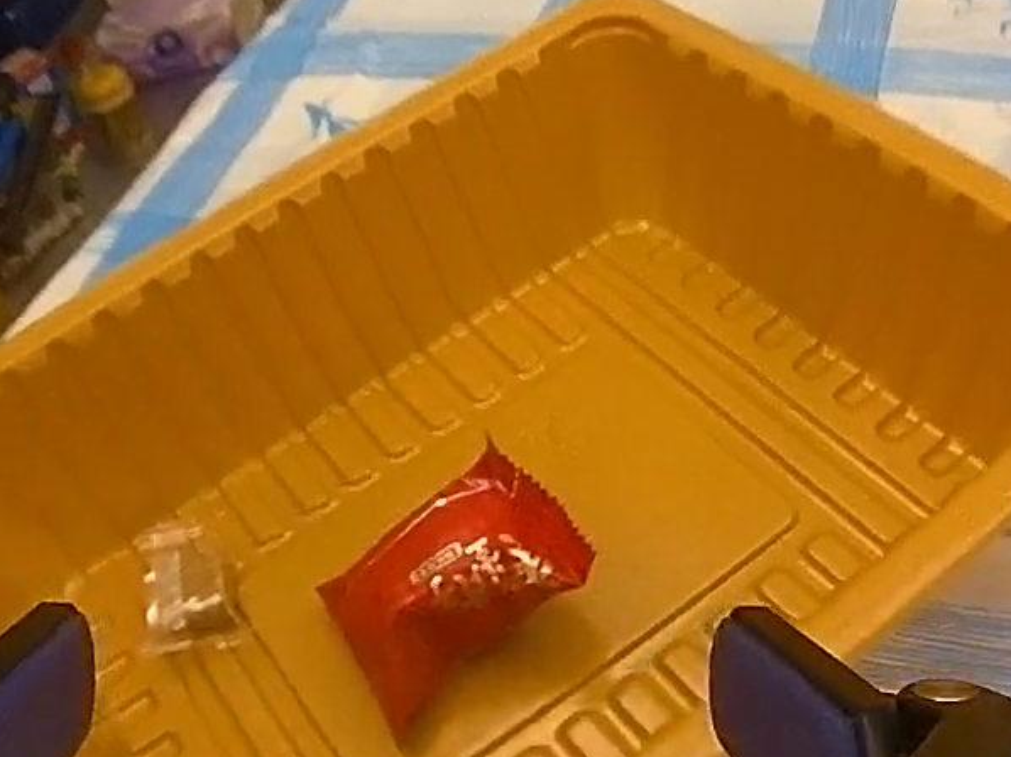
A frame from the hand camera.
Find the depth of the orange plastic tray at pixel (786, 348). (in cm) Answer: 34.0cm.
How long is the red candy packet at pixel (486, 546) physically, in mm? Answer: Roughly 59mm at its longest.
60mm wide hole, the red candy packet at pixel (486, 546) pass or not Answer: yep
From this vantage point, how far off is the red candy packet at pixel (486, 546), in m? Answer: I'd estimate 0.280m.
